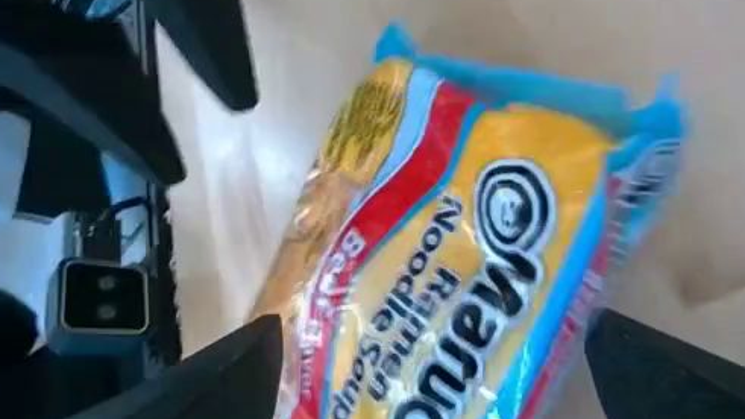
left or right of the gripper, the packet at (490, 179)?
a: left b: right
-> b
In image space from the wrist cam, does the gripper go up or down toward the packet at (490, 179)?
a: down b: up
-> b
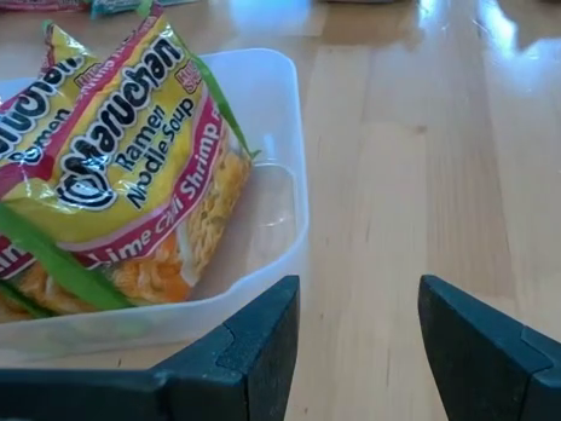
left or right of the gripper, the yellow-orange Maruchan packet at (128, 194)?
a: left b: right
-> a
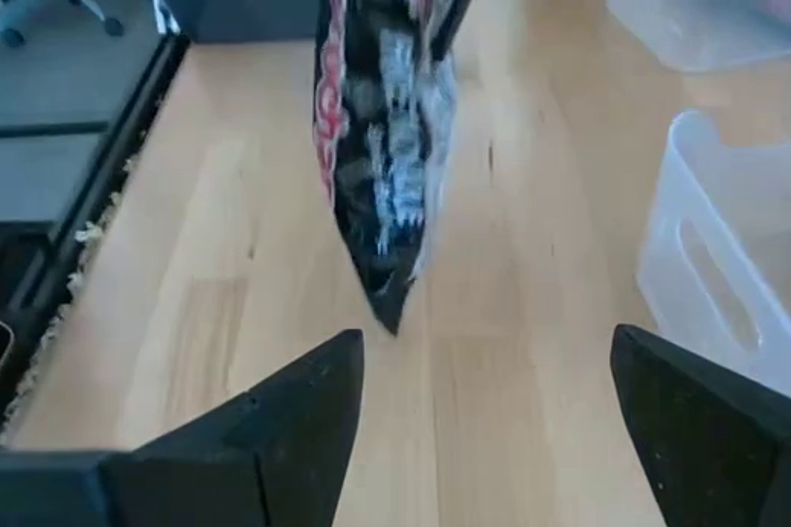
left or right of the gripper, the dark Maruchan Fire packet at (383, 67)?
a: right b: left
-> b
